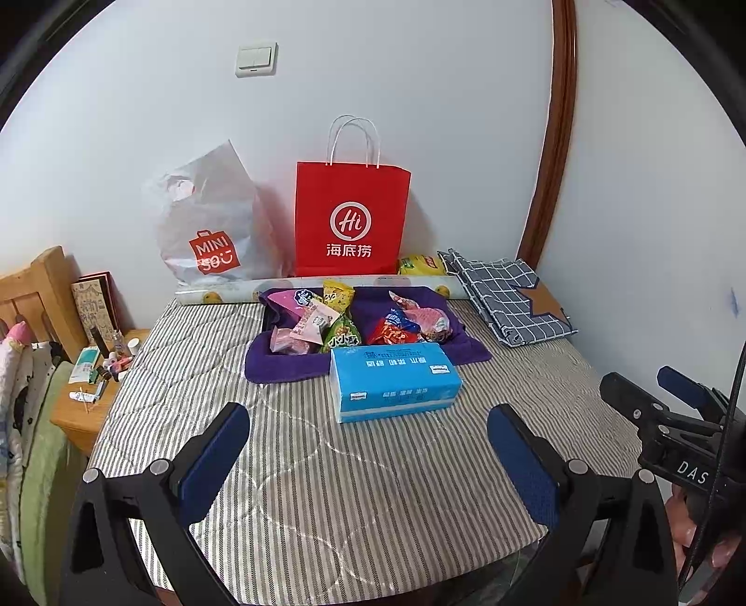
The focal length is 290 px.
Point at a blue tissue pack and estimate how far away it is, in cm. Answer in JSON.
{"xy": [376, 382], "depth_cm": 32.6}
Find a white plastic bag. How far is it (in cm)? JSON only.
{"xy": [213, 230], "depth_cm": 46.1}
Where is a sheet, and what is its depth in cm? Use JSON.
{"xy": [325, 512], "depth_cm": 23.9}
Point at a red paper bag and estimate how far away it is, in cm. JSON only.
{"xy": [350, 209], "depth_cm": 54.6}
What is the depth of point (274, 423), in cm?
32.7
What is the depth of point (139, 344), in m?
0.544
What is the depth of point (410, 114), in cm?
52.3
